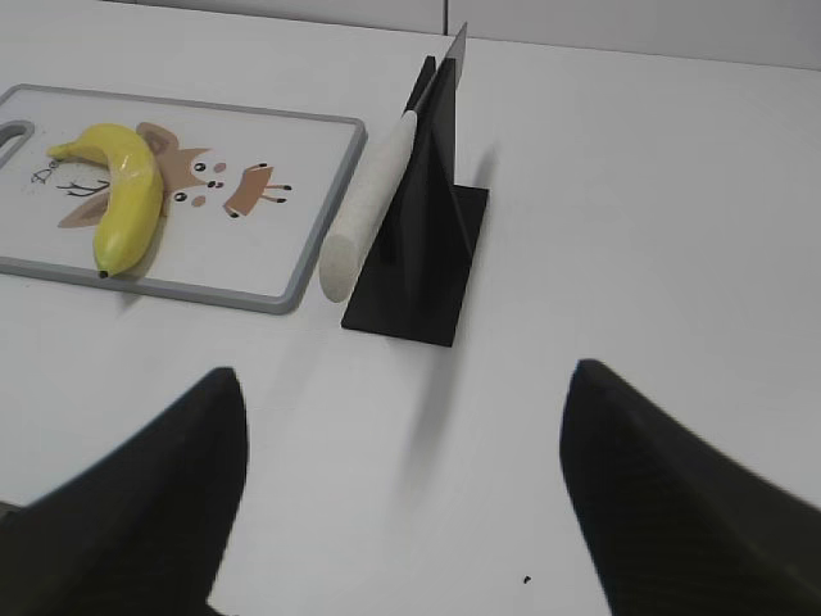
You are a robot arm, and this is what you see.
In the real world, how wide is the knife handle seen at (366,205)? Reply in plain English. To grasp the knife handle seen at (366,205), the gripper must open about 2.2 centimeters.
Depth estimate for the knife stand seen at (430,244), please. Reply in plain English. From where the picture was taken, the knife stand seen at (430,244) is about 43.3 centimeters away.
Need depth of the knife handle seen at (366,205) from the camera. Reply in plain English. The depth of the knife handle seen at (366,205) is 29.5 centimeters.
